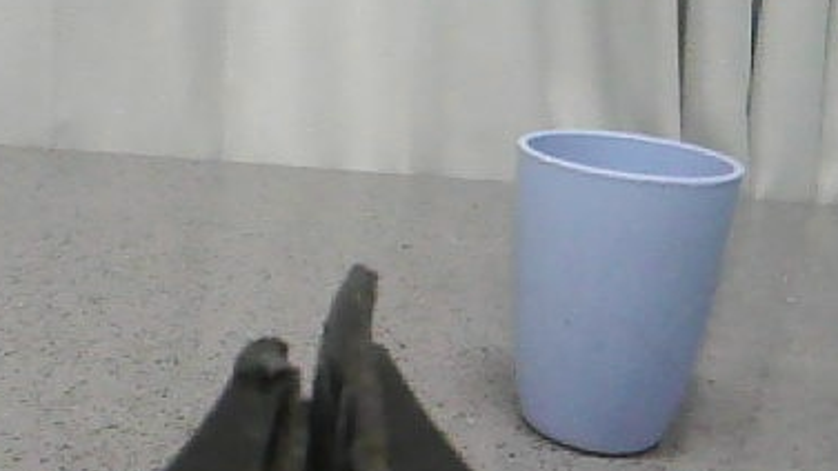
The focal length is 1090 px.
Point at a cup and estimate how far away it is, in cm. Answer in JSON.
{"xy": [623, 214], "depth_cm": 36.4}
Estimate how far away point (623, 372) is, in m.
0.382
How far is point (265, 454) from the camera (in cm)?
9.3
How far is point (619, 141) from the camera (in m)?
0.430
